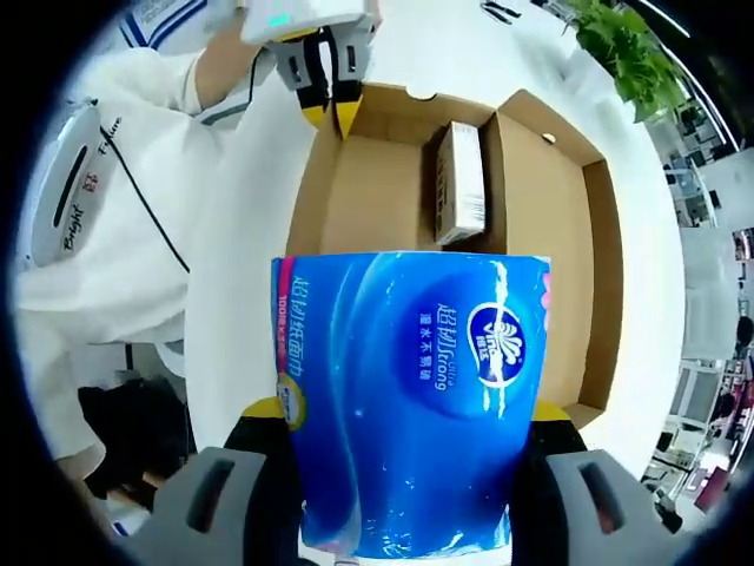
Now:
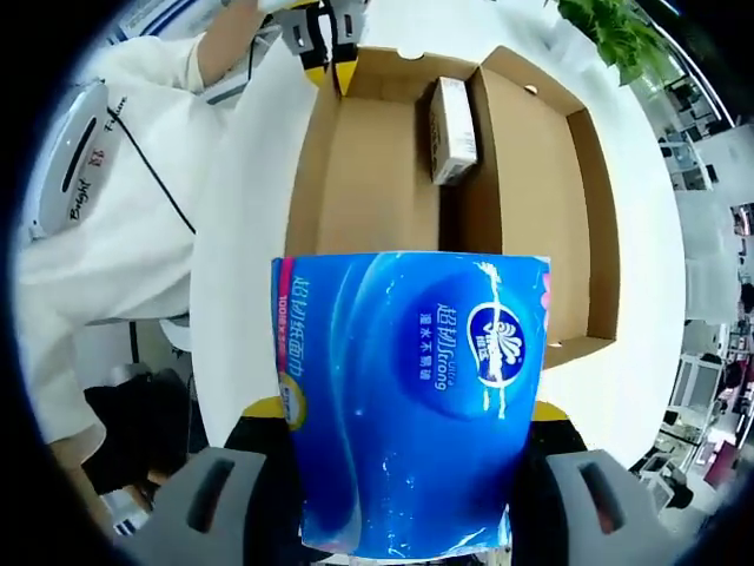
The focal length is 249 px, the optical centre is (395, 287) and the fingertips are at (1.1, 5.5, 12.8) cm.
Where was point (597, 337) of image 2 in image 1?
[591, 407]
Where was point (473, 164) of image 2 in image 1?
[479, 232]
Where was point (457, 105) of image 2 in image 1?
[468, 154]
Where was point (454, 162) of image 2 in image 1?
[459, 230]
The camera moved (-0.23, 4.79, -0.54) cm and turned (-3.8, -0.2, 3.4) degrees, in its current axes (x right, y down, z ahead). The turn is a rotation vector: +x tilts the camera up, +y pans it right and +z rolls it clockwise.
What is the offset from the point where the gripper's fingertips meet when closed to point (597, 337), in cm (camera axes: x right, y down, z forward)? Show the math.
Same point in image 1: (591, 407)
Lens distortion: too large to triangulate
Depth by eye: about 20.2 cm
Right of the camera: about 22.2 cm
Down from the camera: about 5.6 cm
From the fingertips = (right, down, depth) - fingertips = (22.2, 5.6, 20.2) - (1.1, 5.5, 12.8) = (21.1, 0.1, 7.4) cm
Is that point where the fingertips would close? no
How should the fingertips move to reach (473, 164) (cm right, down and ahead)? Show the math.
Same point in image 1: (479, 232)
Lens distortion: too large to triangulate
Depth by eye: about 20.6 cm
Right of the camera: about 7.3 cm
Down from the camera: about -11.6 cm
From the fingertips = (right, down, depth) - fingertips = (7.3, -11.6, 20.6) - (1.1, 5.5, 12.8) = (6.2, -17.1, 7.8) cm
Is that point where the fingertips would close? no
